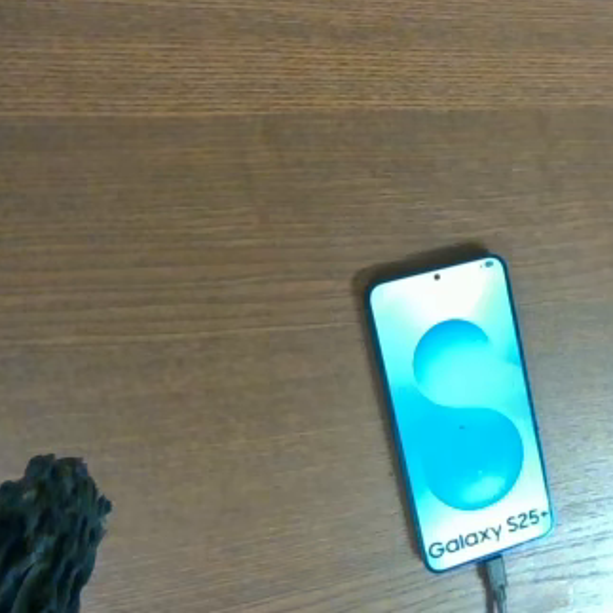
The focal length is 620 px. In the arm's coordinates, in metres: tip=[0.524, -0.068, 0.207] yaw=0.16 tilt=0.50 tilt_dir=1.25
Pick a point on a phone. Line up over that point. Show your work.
Phone: pixel (443, 317)
Going straight down, the gripper lands at: (284, 331)
Gap right in the picture ≈ 0.078 m
Gap up in the picture ≈ 0.007 m
Picture right, in the arm's axes = (cos(yaw), sin(yaw)) = (cos(0.16), sin(0.16)) = (0.987, 0.159)
Picture up, in the arm's axes = (-sin(yaw), cos(yaw)) = (-0.159, 0.987)
Move = gap right × picture right + gap up × picture up = 0.078 × (0.987, 0.159) + 0.007 × (-0.159, 0.987) = (0.076, 0.019) m
Goal = tip + move = (0.524, -0.068) + (0.076, 0.019) = (0.600, -0.049) m
Length of the move = √(0.076² + 0.019²) = 0.078 m
Lined up before moving (within 0.02 m)? 0.078 ≥ 0.02, so no
